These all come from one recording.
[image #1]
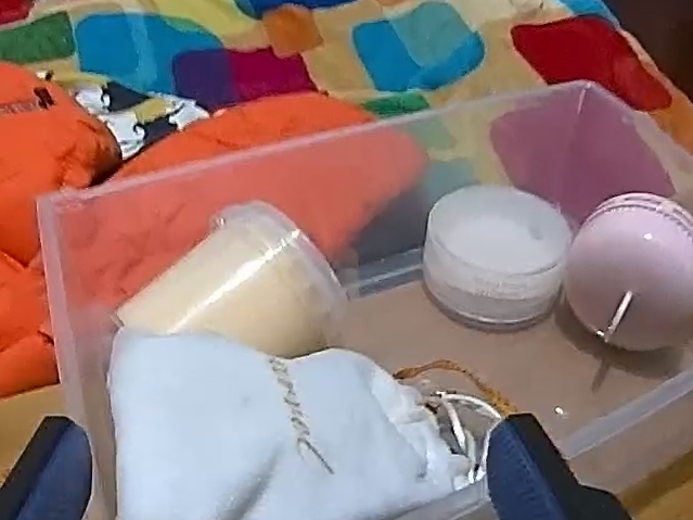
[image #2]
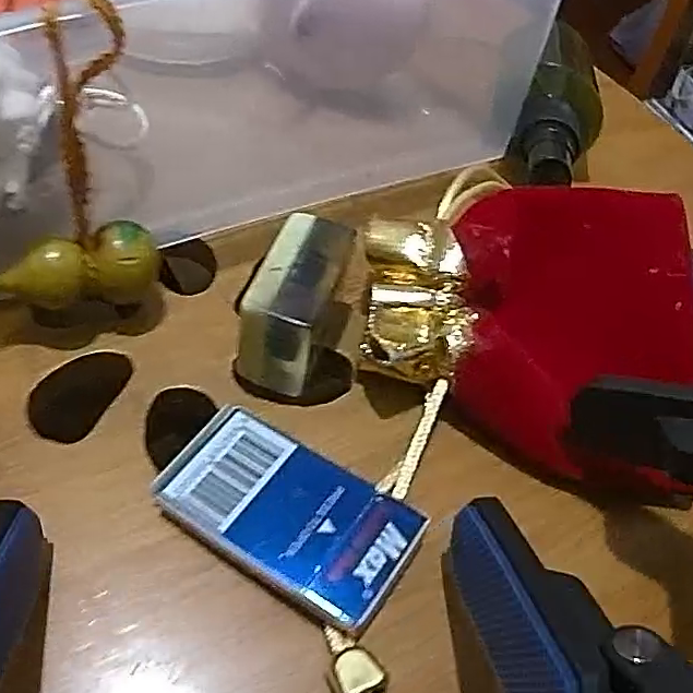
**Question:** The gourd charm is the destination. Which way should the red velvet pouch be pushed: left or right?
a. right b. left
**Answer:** b

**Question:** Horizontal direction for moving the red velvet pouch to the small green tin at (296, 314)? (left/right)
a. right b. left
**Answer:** b

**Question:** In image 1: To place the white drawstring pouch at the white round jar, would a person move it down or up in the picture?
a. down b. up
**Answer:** b

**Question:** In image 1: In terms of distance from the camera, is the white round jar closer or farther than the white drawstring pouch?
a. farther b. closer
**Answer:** a

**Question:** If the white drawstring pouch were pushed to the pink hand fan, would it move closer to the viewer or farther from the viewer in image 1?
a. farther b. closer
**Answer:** a

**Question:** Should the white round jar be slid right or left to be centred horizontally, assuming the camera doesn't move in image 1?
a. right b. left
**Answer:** b

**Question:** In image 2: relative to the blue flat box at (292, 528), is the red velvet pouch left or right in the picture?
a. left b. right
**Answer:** b

